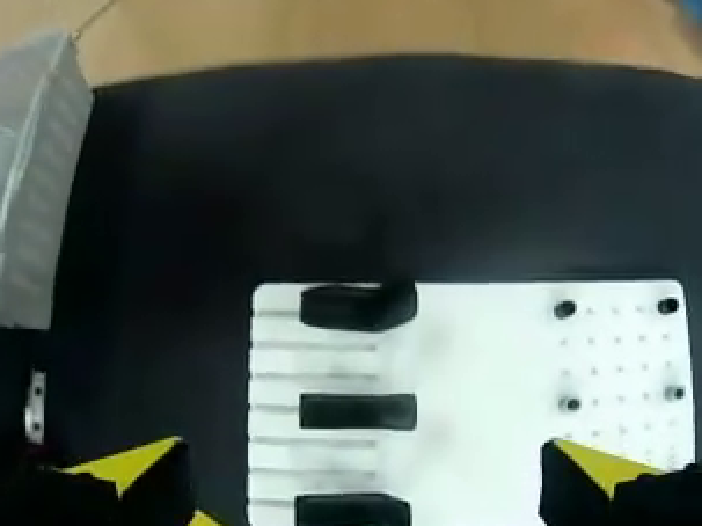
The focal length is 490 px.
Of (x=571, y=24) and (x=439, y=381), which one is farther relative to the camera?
(x=571, y=24)

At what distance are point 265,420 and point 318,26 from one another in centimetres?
132.4

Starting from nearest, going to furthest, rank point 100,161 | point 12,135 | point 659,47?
point 100,161
point 12,135
point 659,47

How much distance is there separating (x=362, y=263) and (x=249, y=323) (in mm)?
84

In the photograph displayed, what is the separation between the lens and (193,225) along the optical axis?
337mm

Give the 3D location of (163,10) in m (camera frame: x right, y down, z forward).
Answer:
(-0.654, -0.863, 1.433)

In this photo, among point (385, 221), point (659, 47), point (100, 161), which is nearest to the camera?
point (385, 221)

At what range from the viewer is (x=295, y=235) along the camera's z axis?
0.328m

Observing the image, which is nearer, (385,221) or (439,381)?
(439,381)

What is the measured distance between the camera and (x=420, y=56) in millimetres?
368

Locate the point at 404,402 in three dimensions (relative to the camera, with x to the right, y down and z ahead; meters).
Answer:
(0.028, 0.074, 0.251)

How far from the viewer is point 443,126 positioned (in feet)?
1.134

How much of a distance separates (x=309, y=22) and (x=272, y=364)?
4.332ft

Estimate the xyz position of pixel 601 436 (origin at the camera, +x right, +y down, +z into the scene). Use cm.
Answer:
(15.6, 11.0, 26.6)

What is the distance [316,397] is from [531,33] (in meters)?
1.387

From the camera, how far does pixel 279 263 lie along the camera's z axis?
1.060 feet

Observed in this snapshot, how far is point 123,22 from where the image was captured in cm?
143.8

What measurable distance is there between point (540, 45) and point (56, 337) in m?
1.408

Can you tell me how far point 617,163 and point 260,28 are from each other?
1.306 metres

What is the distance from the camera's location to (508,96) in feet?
1.152

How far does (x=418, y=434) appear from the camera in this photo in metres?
0.279

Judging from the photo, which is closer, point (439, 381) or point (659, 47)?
point (439, 381)

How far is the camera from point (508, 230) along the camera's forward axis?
318mm
